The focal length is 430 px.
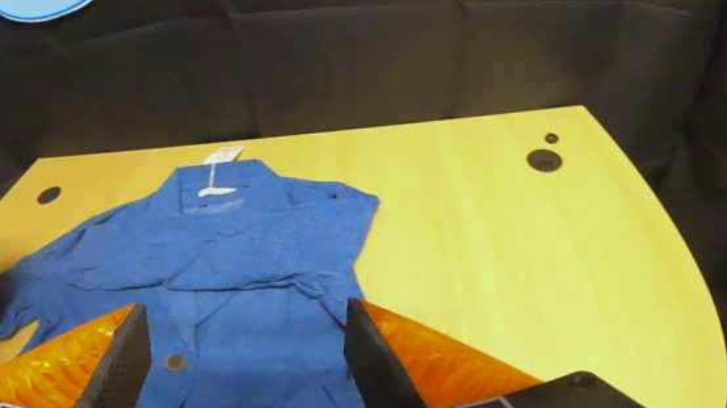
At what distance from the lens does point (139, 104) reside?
26.23 inches

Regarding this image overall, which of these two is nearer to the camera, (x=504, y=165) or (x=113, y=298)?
(x=113, y=298)

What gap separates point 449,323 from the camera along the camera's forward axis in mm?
418

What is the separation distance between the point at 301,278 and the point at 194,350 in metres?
0.145

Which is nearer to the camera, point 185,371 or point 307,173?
point 185,371

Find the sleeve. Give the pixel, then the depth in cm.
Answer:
[3,308], 42.4 cm

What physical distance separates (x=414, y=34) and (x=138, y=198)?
0.537 m

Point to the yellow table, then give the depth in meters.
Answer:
[546,278], 0.443 meters

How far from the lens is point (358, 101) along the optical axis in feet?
2.250

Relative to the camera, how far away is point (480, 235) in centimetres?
51.0

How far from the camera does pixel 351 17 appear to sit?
557 millimetres

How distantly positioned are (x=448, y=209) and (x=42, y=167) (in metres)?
0.854

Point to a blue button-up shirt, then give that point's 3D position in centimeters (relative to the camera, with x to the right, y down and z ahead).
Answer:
[231,294], at (-14.3, 12.0, 45.2)

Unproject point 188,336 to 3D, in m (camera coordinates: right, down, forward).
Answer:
(-0.174, 0.167, 0.403)

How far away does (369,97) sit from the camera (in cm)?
67.9

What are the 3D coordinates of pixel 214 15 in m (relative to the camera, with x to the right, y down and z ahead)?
(-0.209, -0.318, 0.537)

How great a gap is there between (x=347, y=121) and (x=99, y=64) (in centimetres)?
45.7

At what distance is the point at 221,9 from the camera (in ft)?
1.742

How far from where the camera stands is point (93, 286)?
46.5cm

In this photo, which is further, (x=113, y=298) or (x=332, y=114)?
(x=332, y=114)
